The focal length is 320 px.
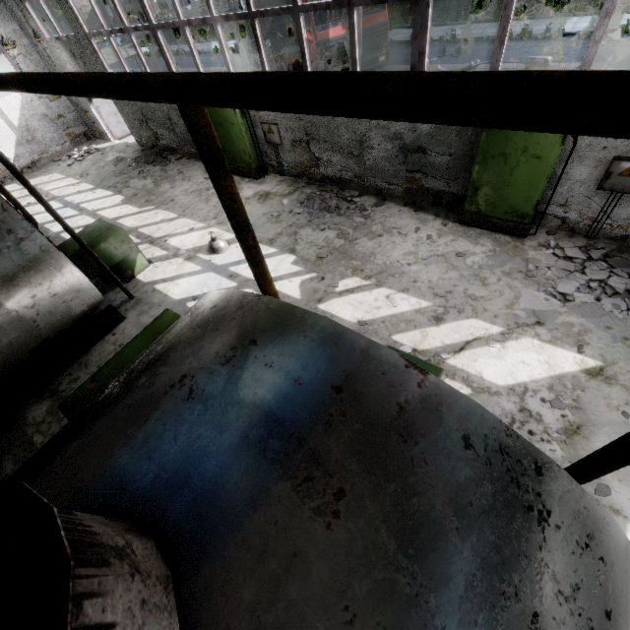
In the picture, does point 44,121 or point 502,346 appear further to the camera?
point 44,121

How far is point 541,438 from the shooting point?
431 centimetres

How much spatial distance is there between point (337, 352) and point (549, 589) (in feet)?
3.50

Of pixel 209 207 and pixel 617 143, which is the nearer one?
pixel 617 143

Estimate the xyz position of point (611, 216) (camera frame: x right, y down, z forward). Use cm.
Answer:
(559, -186, 593)

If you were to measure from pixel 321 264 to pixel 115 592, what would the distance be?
680cm

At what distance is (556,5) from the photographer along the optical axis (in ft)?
54.9

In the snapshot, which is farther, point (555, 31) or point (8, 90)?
point (555, 31)

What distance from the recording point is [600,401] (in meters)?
4.47

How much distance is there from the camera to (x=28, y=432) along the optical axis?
228 inches

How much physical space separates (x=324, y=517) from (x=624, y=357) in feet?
19.7

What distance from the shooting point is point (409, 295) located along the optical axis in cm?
625

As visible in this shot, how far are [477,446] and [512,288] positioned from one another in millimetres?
5767

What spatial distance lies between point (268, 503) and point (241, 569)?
0.60ft

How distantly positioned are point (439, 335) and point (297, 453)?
4999 millimetres

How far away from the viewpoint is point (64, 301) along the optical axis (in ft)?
19.3

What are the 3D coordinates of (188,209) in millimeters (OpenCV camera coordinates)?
(-3978, -3328, 9906)

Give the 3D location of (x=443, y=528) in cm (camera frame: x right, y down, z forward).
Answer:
(42, 70, 103)

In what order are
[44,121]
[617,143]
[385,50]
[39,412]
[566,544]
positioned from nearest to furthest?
[566,544] → [617,143] → [39,412] → [385,50] → [44,121]

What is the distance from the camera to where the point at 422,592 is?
951mm

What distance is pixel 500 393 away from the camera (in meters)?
4.76

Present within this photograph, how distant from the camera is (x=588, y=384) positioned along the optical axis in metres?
4.64

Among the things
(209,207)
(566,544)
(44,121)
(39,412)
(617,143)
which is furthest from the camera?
(44,121)
